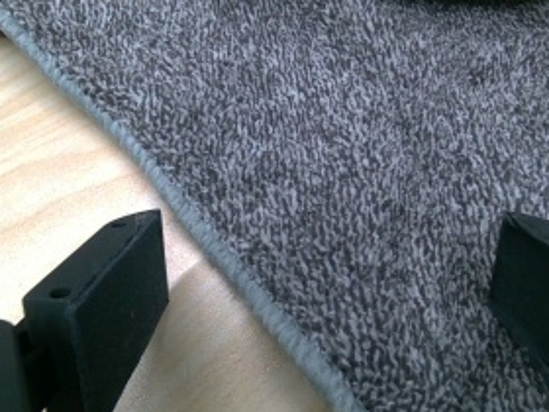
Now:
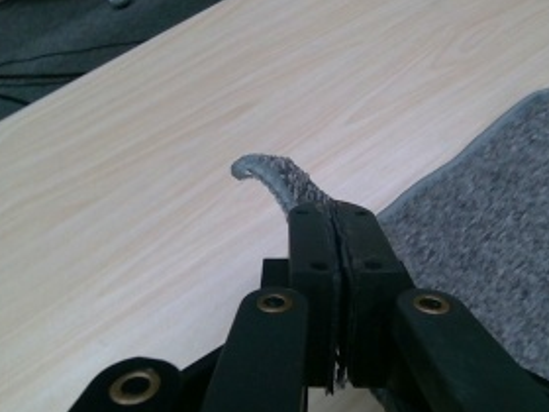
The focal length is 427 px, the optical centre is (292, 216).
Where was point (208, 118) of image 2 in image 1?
out of view
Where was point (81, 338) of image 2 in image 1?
out of view
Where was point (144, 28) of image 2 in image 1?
out of view
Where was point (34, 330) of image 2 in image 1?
out of view
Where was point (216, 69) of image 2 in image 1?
out of view
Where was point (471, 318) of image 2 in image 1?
on the gripper
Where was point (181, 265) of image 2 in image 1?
out of view
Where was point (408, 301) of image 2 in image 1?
on the gripper
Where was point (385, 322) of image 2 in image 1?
on the gripper
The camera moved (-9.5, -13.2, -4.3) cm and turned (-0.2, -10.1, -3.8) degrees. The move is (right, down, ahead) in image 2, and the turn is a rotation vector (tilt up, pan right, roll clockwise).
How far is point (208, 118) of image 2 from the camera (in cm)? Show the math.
In image 1: out of view, so can't triangulate
Estimated depth ≈ 29.2 cm
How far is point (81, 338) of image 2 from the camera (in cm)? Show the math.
In image 1: out of view, so can't triangulate
Estimated depth ≈ 22.8 cm
